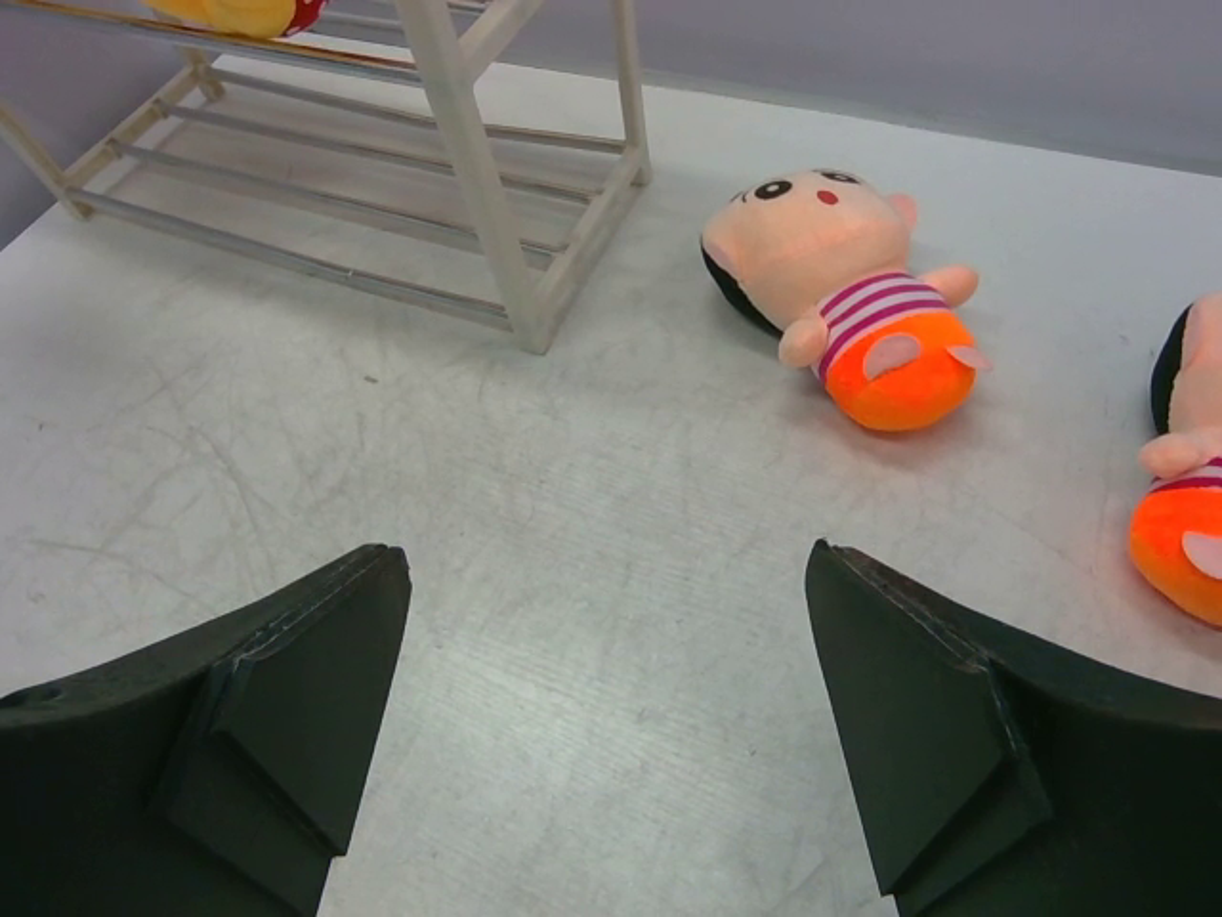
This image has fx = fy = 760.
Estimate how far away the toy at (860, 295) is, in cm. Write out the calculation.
True size ≈ 16.2 cm
Endpoints: (763, 184), (957, 406)
Apparent size = √((957 - 763)² + (406 - 184)²) = 295 px
Depth = focal length × true size / apparent size = 760 × 16.2 / 295 = 41.7 cm
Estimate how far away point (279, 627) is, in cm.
9.9
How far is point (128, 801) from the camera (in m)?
0.066
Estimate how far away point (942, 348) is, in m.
0.374
